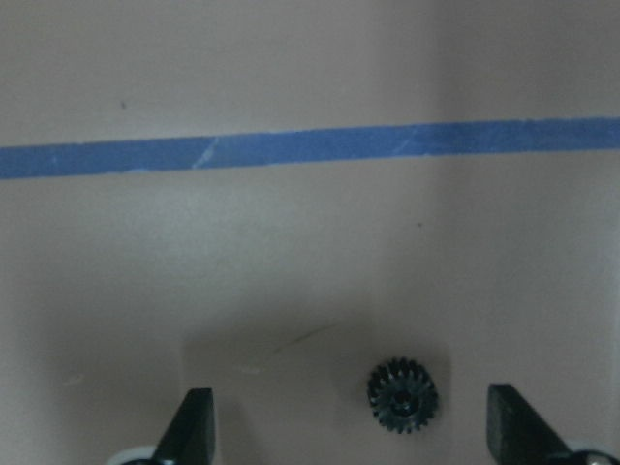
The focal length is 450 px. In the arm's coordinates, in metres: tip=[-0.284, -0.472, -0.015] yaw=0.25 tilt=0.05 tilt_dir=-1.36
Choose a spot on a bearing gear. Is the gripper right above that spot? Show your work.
Bearing gear: at (401, 394)
Spot straight below the gripper: (347, 394)
Offset right in the image ≈ 0.017 m
Offset up in the image ≈ 0.006 m
Image right, in the arm's axes = (cos(yaw), sin(yaw)) = (cos(0.25), sin(0.25)) = (0.969, 0.247)
Image up, in the arm's axes = (-sin(yaw), cos(yaw)) = (-0.247, 0.969)
Move = offset right · image right + offset up · image up = 0.017 · (0.969, 0.247) + 0.006 · (-0.247, 0.969) = (0.015, 0.010) m
Target = tip + move = (-0.284, -0.472) + (0.015, 0.010) = (-0.269, -0.462) m
Distance to move = √(0.015² + 0.010²) = 0.018 m
Lined up (within 0.02 m)? 0.018 < 0.02, so yes
